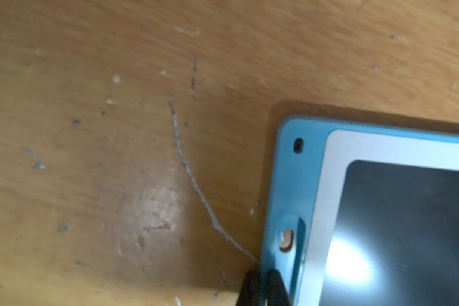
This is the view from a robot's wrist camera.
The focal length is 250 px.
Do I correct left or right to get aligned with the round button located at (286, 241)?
right
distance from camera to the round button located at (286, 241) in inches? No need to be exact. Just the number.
4
